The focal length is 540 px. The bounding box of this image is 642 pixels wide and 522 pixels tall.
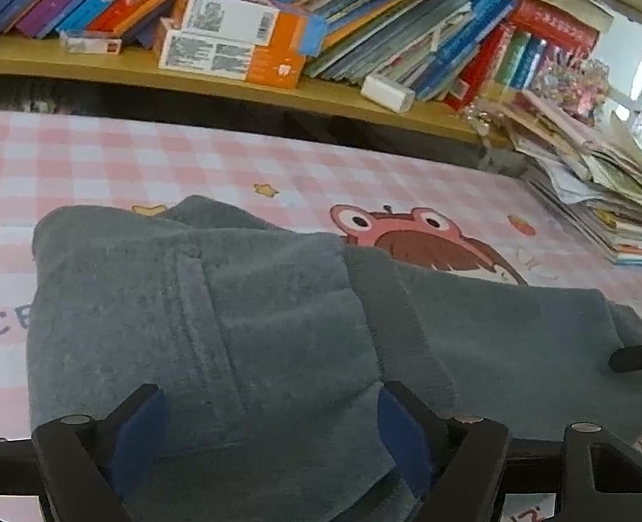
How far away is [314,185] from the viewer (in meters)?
0.466

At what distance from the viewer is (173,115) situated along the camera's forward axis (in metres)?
0.545

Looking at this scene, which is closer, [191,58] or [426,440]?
[426,440]

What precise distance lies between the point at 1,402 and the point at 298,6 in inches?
19.06

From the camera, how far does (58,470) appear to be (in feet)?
0.240

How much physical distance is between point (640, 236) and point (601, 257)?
84mm

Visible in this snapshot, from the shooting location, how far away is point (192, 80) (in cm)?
47.2

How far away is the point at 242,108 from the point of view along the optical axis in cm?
55.2

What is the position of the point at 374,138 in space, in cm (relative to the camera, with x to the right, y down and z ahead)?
(7.0, -15.6, 67.9)

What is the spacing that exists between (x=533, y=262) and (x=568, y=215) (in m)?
0.195

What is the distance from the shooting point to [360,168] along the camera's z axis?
20.78 inches

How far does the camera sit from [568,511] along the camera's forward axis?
0.066m

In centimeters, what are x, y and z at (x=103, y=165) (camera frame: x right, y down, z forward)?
(-16.1, -7.2, 37.5)

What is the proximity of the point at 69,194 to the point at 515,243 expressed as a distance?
0.414m

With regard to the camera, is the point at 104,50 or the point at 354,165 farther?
the point at 354,165

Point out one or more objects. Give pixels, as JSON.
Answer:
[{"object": "grey sweatshirt", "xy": [244, 344]}]

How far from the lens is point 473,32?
648 mm

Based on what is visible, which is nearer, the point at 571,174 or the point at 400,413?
the point at 400,413
